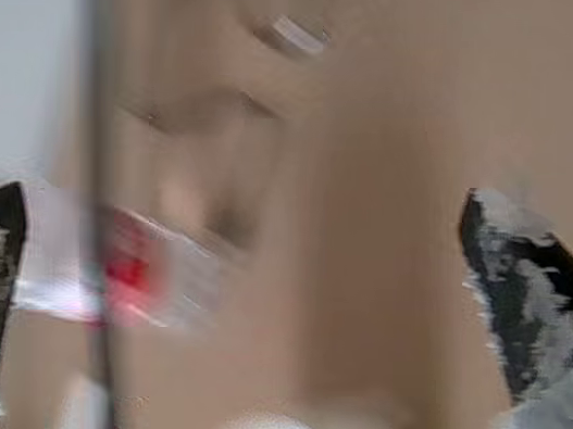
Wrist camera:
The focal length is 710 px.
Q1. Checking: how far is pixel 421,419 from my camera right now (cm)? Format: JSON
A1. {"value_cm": 36.5}

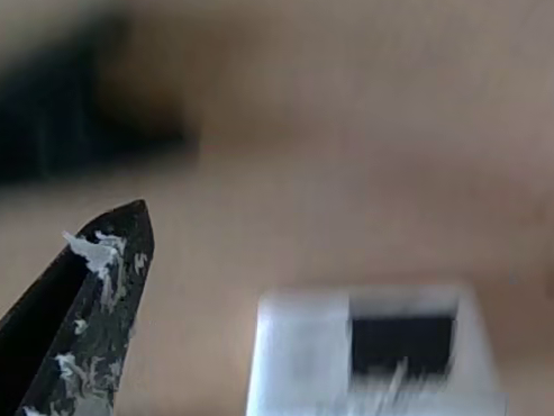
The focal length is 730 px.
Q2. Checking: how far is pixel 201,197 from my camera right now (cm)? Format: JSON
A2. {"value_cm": 17.7}

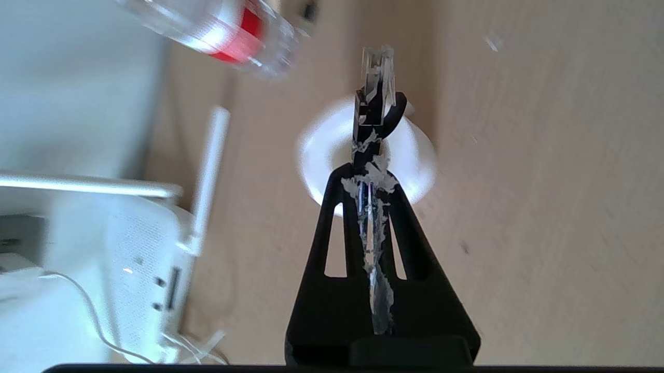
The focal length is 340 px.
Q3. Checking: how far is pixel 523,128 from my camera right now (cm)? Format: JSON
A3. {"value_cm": 27.3}

